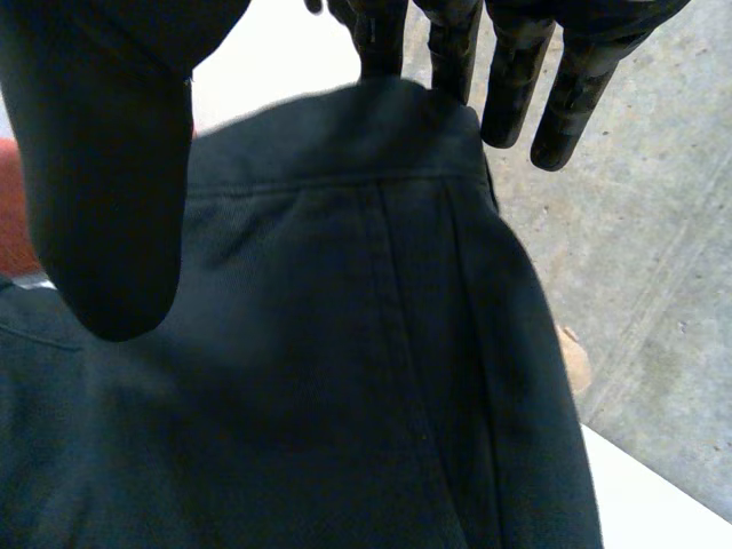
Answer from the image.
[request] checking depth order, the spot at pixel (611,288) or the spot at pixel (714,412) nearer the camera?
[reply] the spot at pixel (714,412)
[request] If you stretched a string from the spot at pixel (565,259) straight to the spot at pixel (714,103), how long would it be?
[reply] about 218 millimetres
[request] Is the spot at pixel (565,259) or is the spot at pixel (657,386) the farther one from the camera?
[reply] the spot at pixel (565,259)
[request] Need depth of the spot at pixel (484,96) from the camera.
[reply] about 647 millimetres
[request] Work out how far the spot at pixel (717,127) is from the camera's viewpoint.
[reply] about 465 millimetres
